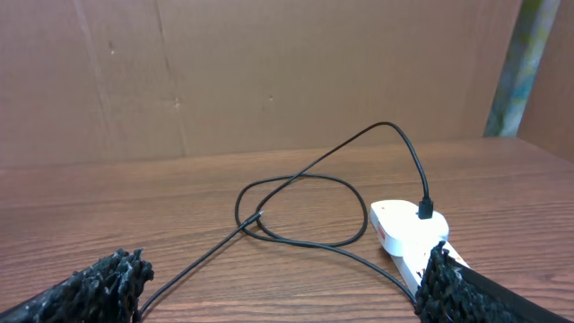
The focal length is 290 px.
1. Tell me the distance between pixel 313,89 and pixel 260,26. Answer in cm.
~15.5 cm
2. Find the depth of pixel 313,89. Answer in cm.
~58.8 cm
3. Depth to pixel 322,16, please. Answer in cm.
~53.5 cm
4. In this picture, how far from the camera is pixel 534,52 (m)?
~0.577 m
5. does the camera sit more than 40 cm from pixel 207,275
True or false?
false
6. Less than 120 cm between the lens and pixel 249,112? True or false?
true
